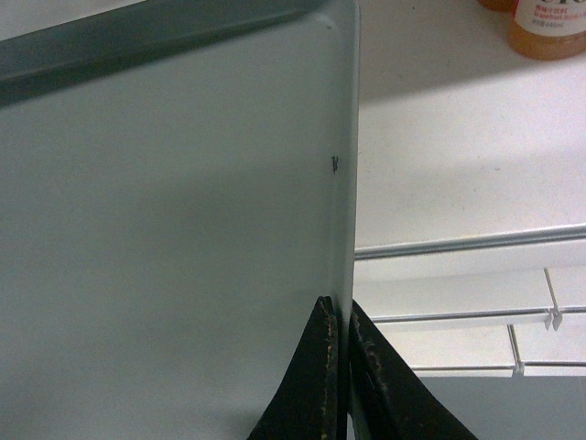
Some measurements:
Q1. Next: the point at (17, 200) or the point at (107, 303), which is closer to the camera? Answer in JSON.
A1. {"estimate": "point at (107, 303)"}

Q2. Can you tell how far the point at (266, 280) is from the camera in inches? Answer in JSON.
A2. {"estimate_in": 4.6}

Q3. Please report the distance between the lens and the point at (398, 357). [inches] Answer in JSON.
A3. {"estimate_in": 3.0}

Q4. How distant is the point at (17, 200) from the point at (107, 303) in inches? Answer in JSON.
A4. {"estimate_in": 3.2}

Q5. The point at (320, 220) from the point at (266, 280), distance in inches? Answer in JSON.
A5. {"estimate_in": 1.0}

